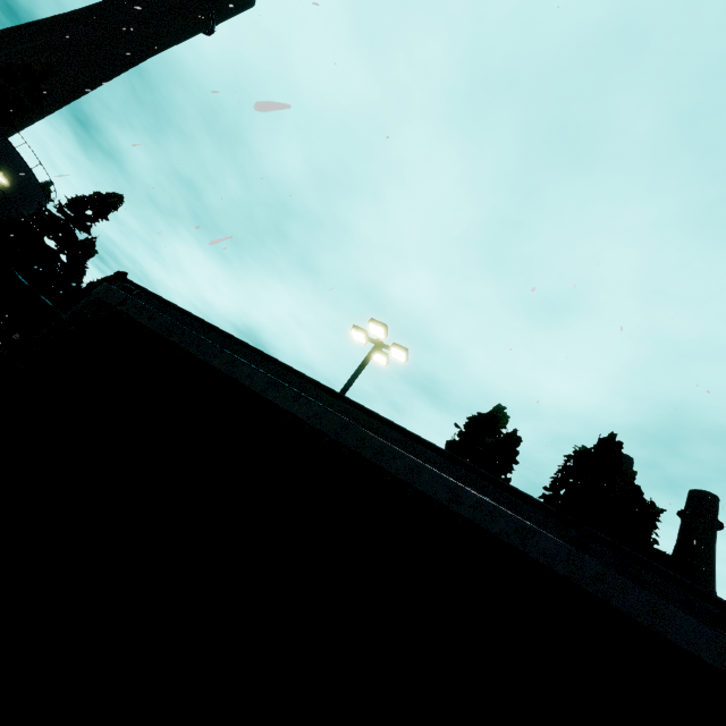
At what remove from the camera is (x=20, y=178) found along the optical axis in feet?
110

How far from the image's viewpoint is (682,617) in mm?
1167

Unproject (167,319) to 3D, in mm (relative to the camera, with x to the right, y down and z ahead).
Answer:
(-1155, -258, 2143)

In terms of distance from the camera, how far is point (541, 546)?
4.32 ft

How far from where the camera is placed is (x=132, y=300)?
2.27 metres

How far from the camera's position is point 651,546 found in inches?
709

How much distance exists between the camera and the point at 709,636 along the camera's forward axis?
114 cm

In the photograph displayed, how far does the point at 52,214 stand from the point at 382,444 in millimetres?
44732

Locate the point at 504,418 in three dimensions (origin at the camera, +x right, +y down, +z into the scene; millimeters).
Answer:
(9131, 3557, 23469)

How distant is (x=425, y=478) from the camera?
1.49 metres

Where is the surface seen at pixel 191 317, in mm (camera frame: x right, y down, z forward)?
(-1036, -277, 2188)

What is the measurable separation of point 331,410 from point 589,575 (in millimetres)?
1158

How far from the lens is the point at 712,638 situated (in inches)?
44.6

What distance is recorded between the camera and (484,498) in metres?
1.43

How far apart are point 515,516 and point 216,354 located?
5.31ft
